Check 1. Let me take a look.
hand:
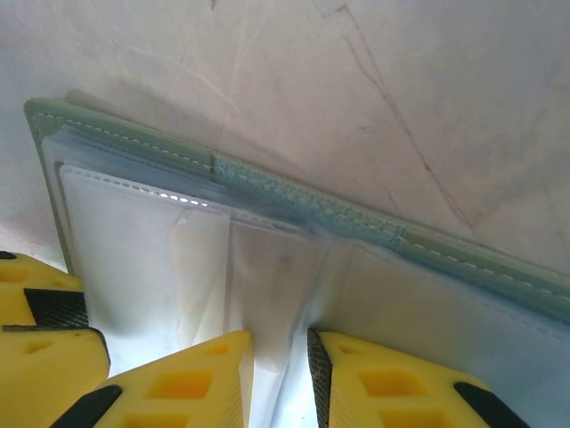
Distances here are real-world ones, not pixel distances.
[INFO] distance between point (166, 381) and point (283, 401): 2.0 inches.
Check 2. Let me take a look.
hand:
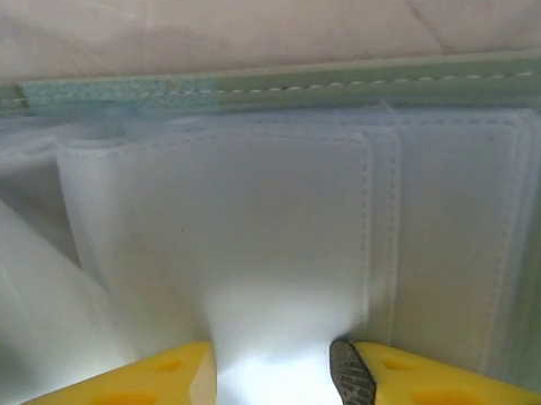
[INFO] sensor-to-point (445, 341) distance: 3.0 inches.
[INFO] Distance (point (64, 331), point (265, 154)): 2.6 inches.
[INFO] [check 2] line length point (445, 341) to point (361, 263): 0.8 inches.
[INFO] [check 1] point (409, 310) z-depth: 2.9 inches.
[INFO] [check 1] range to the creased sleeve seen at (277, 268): 3.2 inches.
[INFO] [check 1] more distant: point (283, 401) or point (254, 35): Point (283, 401).
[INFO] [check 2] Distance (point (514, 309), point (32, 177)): 3.5 inches.
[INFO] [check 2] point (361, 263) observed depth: 3.0 inches.
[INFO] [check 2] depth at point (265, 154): 2.8 inches.
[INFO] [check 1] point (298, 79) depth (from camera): 2.5 inches.
